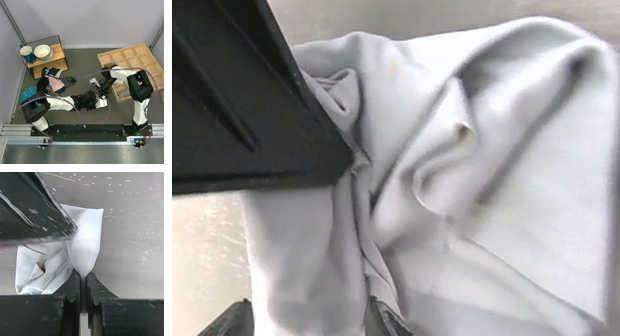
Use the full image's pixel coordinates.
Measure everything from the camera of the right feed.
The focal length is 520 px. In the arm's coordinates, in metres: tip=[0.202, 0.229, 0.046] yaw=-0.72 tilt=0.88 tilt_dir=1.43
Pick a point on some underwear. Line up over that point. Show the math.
Underwear: pixel (492, 229)
Where the gripper would land: (335, 303)
Gap right in the picture ≈ 0.043 m
Gap up in the picture ≈ 0.026 m
Picture right, in the arm's axes = (cos(yaw), sin(yaw)) = (cos(-0.72), sin(-0.72)) = (0.752, -0.659)
Picture up, in the arm's axes = (-sin(yaw), cos(yaw)) = (0.659, 0.752)
Move = gap right × picture right + gap up × picture up = 0.043 × (0.752, -0.659) + 0.026 × (0.659, 0.752) = (0.049, -0.009) m
New position = tip + move = (0.202, 0.229) + (0.049, -0.009) = (0.251, 0.220) m
Distance to move = √(0.049² + (-0.009)²) = 0.050 m
Already lined up (within 0.02 m)? 0.050 ≥ 0.02, so no
